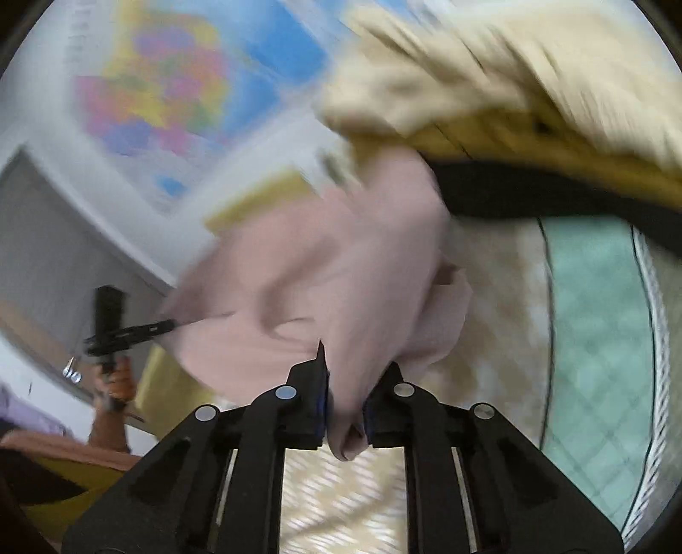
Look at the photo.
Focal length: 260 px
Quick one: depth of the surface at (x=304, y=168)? 0.450 meters.
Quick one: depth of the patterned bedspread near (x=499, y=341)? 0.159 meters.
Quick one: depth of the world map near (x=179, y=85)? 0.339 meters.
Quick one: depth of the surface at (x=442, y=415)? 0.064 meters.
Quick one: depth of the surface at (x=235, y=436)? 0.065 meters.
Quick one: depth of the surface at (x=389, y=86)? 0.201 meters.
